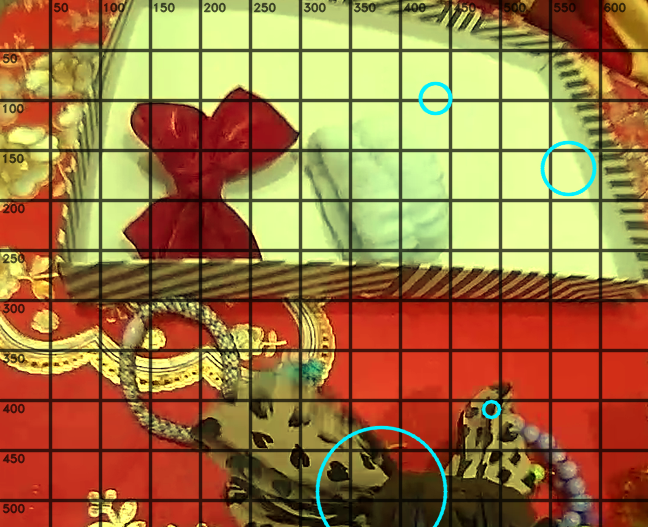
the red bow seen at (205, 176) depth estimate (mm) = 242
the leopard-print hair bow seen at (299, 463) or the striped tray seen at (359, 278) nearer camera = leopard-print hair bow
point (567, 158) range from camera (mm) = 359
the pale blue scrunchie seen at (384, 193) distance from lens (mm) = 239
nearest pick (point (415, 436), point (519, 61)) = point (415, 436)
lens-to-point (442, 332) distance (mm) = 258
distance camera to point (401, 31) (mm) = 370
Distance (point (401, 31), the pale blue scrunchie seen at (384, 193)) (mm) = 197
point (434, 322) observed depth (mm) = 260
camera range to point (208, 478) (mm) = 197
